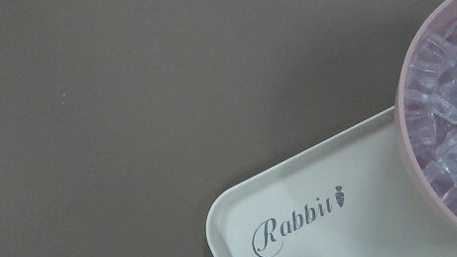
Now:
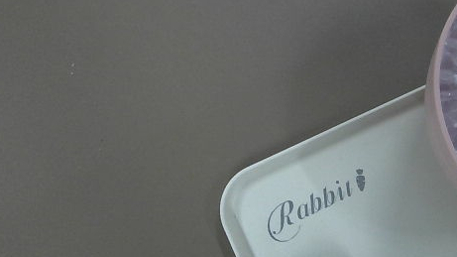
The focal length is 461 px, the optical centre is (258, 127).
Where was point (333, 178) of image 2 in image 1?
[314, 195]
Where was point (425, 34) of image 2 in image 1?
[398, 54]
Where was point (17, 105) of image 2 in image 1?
[11, 135]
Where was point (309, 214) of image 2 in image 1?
[292, 231]
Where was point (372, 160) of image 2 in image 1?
[350, 177]
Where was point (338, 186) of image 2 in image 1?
[318, 202]
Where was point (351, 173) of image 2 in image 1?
[330, 190]
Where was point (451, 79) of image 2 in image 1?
[419, 99]
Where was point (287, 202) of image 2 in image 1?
[271, 220]
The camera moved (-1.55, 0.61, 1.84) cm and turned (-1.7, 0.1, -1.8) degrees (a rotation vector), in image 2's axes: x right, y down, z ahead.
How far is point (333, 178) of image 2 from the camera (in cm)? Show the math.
In image 1: (314, 195)
Lens distortion: small
Corrected for the turn = (314, 195) rotated by (1.7, -0.1, 1.8) degrees = (311, 183)
Parallax in x = 311 - 333 = -22 px
Pixels from centre = 311 - 258 = 53 px
Depth = (focal length * move right - pixels from centre * move ahead) / parallax = (461 * (-1.55) - 53 * 1.84) / (-22) = (-714.55 - 97.52) / (-22) = -812.07 / (-22) = 36.9 cm
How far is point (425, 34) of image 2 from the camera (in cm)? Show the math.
In image 1: (398, 54)
Lens distortion: small
Corrected for the turn = (398, 54) rotated by (1.7, -0.1, 1.8) degrees = (400, 44)
Parallax in x = 400 - 425 = -25 px
Pixels from centre = 400 - 258 = 142 px
Depth = (focal length * move right - pixels from centre * move ahead) / parallax = (461 * (-1.55) - 142 * 1.84) / (-25) = (-714.55 - 261.28) / (-25) = -975.83 / (-25) = 39.0 cm
